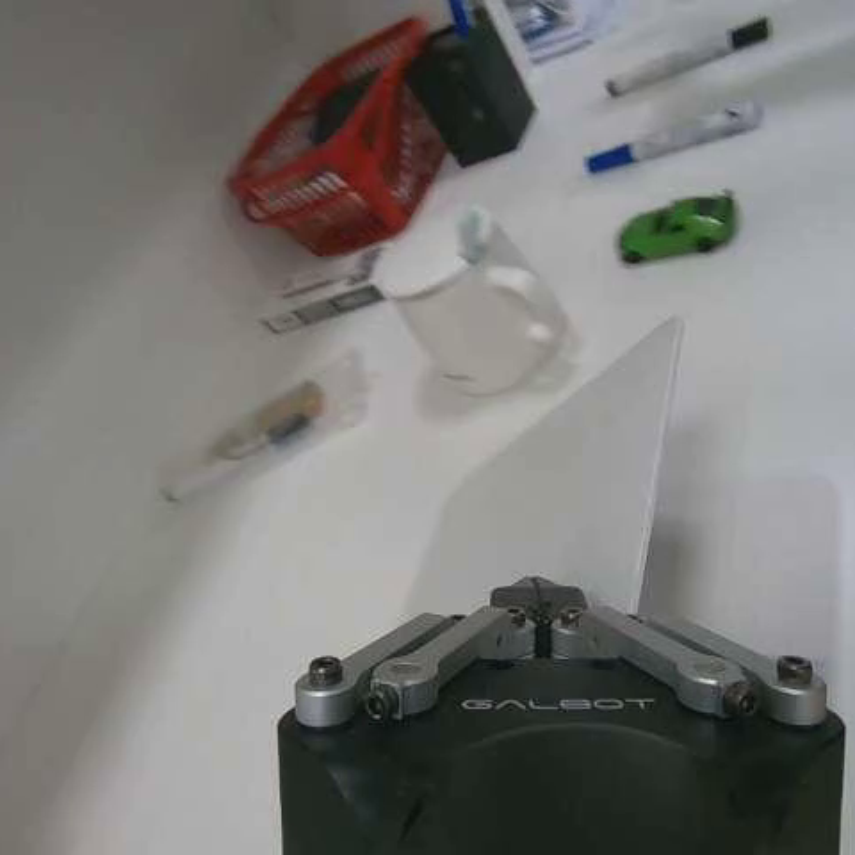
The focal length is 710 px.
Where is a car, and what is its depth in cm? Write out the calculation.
Position in the image: (675, 225)
Edges: (619, 238), (737, 218)
Apparent size = √((737 - 619)² + (238 - 218)²) = 120 px
Physical size ≈ 8.7 cm
Distance from the camera = focal length × physical size / apparent size = 710 × 8.7 / 120 = 51.5 cm
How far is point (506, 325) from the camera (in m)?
0.472
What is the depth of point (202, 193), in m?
0.754
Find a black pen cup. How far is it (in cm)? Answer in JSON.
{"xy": [474, 98], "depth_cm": 73.0}
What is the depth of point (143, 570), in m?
0.628
